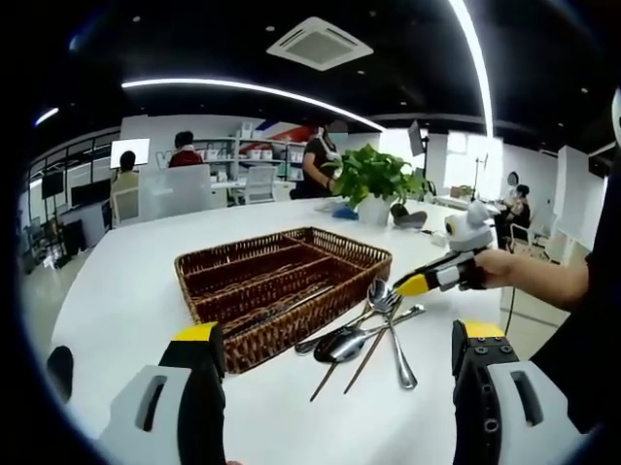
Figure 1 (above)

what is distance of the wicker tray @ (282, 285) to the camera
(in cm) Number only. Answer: 30.7
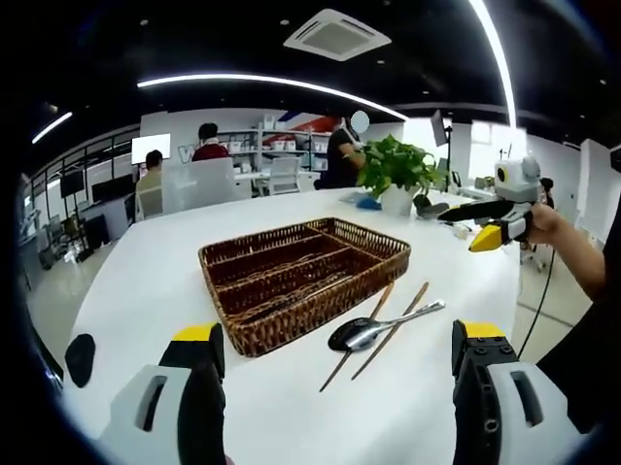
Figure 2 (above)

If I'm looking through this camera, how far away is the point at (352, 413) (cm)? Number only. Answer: 13.5
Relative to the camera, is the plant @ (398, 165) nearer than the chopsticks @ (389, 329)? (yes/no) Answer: no
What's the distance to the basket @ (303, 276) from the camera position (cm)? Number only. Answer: 32.5
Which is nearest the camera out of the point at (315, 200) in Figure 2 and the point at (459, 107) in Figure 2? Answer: point at (315, 200) in Figure 2
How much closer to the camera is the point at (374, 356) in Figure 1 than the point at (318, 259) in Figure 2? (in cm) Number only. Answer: 13.1
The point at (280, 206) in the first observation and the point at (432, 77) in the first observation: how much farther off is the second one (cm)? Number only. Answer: 88.7
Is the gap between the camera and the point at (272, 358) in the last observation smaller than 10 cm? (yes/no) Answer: no
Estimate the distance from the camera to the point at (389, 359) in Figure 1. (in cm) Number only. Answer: 19.8
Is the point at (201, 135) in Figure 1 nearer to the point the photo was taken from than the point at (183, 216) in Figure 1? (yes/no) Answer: no
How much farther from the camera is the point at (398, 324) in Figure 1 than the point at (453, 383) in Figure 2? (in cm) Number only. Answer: 12.1
